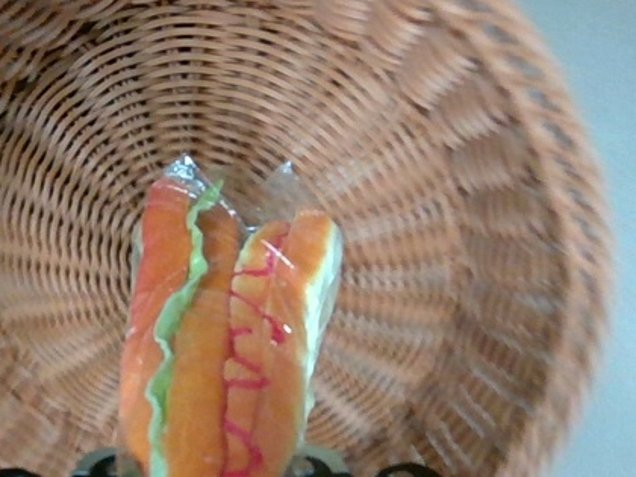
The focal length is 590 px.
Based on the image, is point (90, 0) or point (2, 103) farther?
point (2, 103)

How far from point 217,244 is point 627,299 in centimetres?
20.0

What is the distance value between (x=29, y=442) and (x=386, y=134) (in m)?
0.216

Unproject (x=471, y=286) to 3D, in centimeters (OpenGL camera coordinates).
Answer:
(6.2, -2.0, -24.5)

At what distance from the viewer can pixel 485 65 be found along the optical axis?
0.188 m

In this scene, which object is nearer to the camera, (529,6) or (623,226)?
(529,6)

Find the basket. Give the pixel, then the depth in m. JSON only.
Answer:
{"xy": [3, 165], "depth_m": 0.244}

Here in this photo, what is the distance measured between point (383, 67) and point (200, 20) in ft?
0.237

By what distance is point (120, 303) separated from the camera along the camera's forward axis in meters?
0.262

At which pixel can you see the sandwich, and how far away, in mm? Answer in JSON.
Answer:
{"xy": [230, 364], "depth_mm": 112}

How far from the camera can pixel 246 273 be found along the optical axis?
12.6cm

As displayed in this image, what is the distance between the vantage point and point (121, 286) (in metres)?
0.260

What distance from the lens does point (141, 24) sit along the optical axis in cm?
22.4

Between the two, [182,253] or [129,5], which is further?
[129,5]

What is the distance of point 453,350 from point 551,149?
0.325 feet

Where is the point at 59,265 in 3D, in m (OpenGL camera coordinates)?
(-0.117, -0.012, -0.257)

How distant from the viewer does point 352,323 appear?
0.255 metres

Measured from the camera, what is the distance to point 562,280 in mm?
206

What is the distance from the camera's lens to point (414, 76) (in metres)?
0.216
